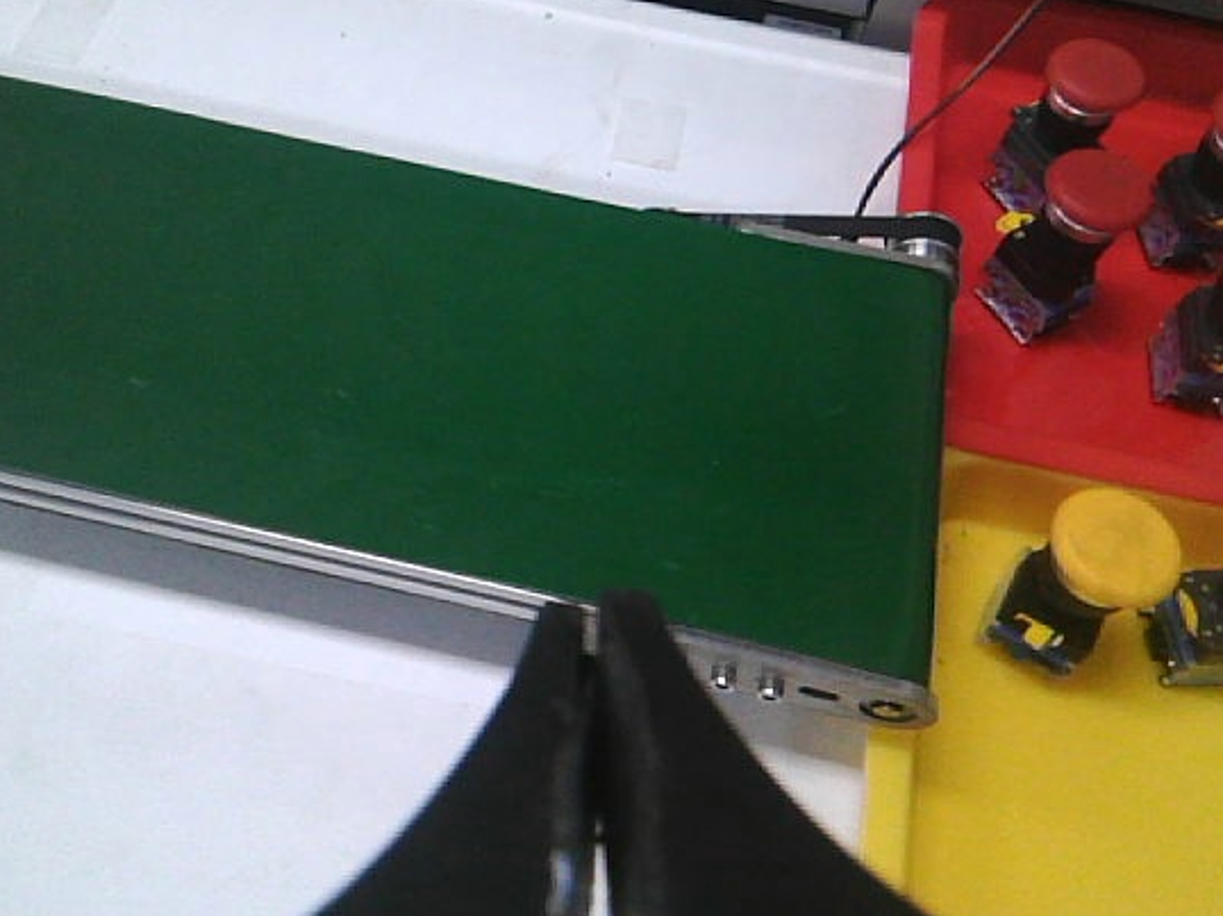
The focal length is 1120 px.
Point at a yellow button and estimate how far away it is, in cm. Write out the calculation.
Location: (1119, 553)
Edges: (1053, 548), (1178, 548)
Span in pixels = 1178 - 1053 = 125 px
Real span ~ 3.6 cm
Distance = focal length * real span / span in pixels = 1120 * 3.6 / 125 = 32.3 cm
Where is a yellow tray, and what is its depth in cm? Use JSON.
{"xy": [1099, 810], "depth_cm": 36.4}
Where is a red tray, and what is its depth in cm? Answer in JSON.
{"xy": [1062, 401], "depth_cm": 44.6}
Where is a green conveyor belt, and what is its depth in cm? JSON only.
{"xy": [567, 396], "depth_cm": 35.7}
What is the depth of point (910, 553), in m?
0.334
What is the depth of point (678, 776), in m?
0.079
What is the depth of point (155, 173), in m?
0.395
